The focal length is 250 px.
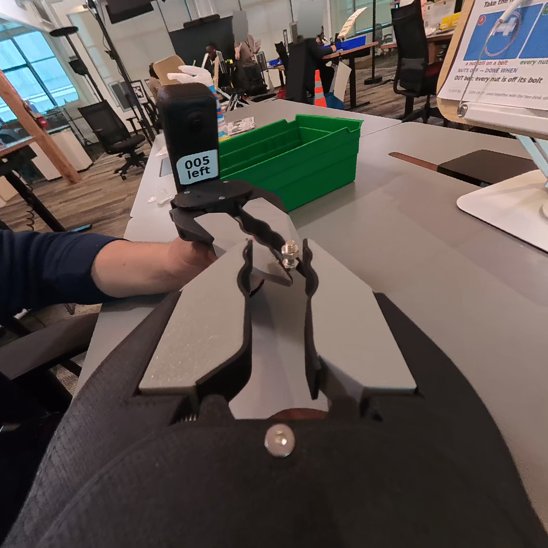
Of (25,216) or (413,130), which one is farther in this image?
(25,216)

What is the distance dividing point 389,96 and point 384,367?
204.07 inches

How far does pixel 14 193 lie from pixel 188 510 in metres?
6.443

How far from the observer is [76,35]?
4.630 metres

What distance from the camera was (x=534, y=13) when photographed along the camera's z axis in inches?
8.18

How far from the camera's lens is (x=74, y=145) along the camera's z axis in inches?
188.95

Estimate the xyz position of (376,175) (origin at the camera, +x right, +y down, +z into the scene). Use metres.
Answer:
(0.196, -0.187, 0.473)

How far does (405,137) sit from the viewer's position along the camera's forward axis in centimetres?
58.5

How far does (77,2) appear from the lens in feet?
15.126

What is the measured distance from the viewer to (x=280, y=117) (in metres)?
1.069

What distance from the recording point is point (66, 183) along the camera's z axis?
15.199ft

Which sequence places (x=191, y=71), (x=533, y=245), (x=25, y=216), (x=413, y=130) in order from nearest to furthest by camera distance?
(x=533, y=245)
(x=413, y=130)
(x=191, y=71)
(x=25, y=216)

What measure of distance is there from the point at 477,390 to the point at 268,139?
0.552 m

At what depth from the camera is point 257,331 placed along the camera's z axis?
0.274 m

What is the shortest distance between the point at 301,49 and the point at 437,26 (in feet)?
5.068

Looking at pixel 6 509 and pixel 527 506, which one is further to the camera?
pixel 6 509

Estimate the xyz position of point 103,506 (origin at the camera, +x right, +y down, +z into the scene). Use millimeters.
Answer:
(-28, 38, 43)
